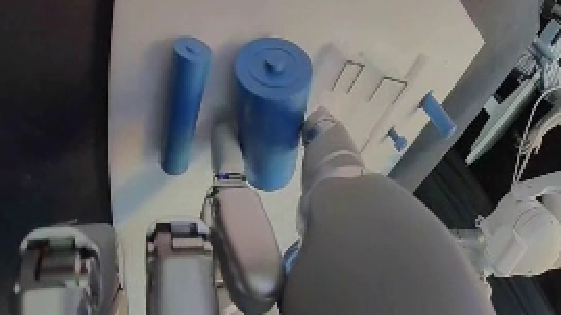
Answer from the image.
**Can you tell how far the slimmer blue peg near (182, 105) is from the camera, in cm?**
It's 9.8 centimeters away.

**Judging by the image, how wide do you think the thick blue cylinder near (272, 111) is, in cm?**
2.8 centimeters wide.

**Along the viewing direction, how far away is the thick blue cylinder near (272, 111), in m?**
About 0.105 meters from the camera.

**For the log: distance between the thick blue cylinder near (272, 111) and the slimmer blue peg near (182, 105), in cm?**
I get 3.4 centimeters.

